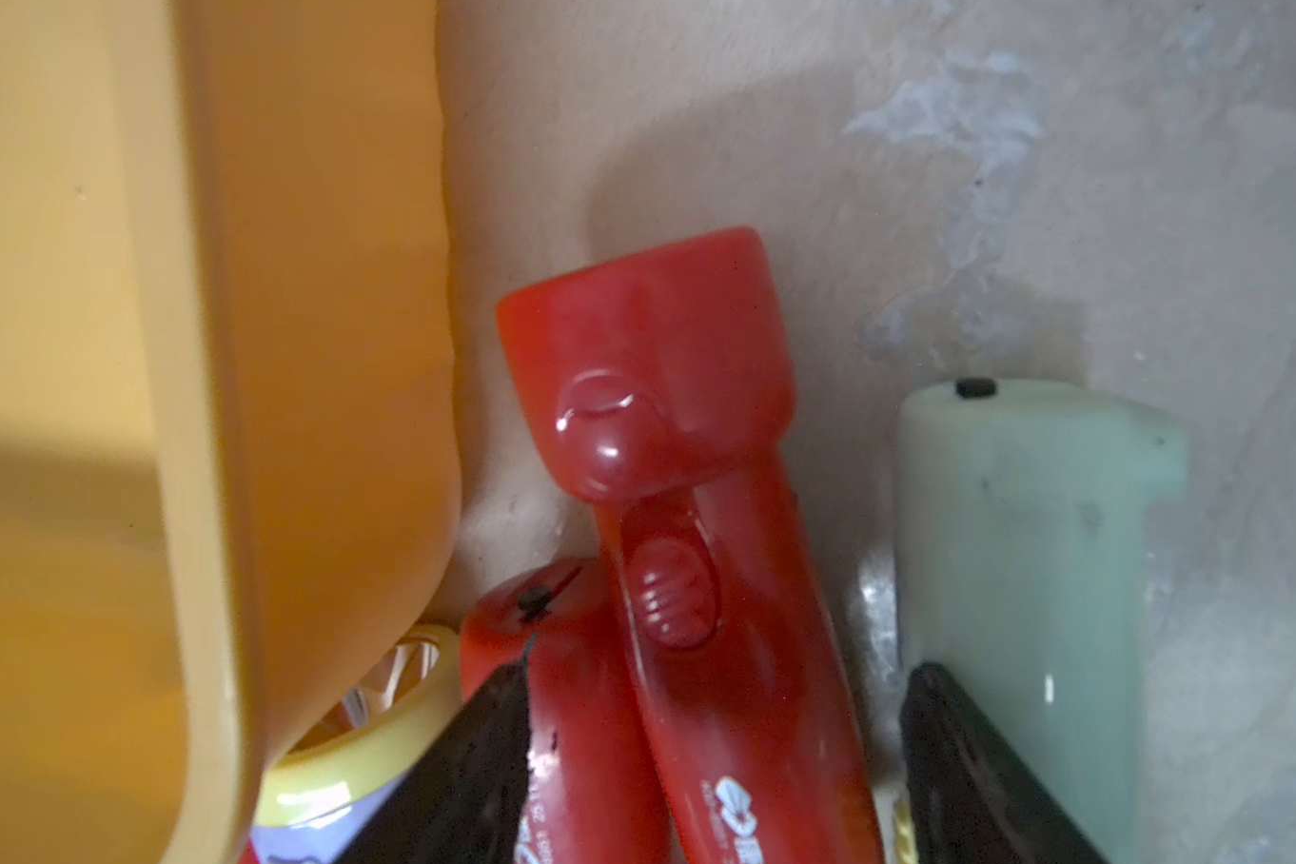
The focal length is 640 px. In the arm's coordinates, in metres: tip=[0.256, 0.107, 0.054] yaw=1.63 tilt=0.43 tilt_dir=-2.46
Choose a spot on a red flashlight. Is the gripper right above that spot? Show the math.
Red flashlight: pixel (657, 374)
Where the gripper would land: (730, 692)
Offset right in the picture ≈ -0.010 m
Offset up in the picture ≈ 0.047 m
Picture right, in the arm's axes = (cos(yaw), sin(yaw)) = (cos(1.63), sin(1.63)) = (-0.059, 0.998)
Picture up, in the arm's axes = (-sin(yaw), cos(yaw)) = (-0.998, -0.059)
Move = offset right × picture right + offset up × picture up = -0.010 × (-0.059, 0.998) + 0.047 × (-0.998, -0.059) = (-0.046, -0.013) m
Target = tip + move = (0.256, 0.107) + (-0.046, -0.013) = (0.210, 0.094) m
Length of the move = √((-0.046)² + (-0.013)²) = 0.048 m
Lined up (within 0.02 m)? 0.048 ≥ 0.02, so no
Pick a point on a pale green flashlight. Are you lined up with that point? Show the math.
Pale green flashlight: pixel (1023, 534)
Where the gripper would land: (730, 692)
Offset right in the picture ≈ 0.041 m
Offset up in the picture ≈ 0.028 m
Picture right, in the arm's axes = (cos(yaw), sin(yaw)) = (cos(1.63), sin(1.63)) = (-0.059, 0.998)
Picture up, in the arm's axes = (-sin(yaw), cos(yaw)) = (-0.998, -0.059)
Move = offset right × picture right + offset up × picture up = 0.041 × (-0.059, 0.998) + 0.028 × (-0.998, -0.059) = (-0.030, 0.039) m
Target = tip + move = (0.256, 0.107) + (-0.030, 0.039) = (0.226, 0.146) m
Length of the move = √((-0.030)² + 0.039²) = 0.049 m
Lined up (within 0.02 m)? 0.049 ≥ 0.02, so no
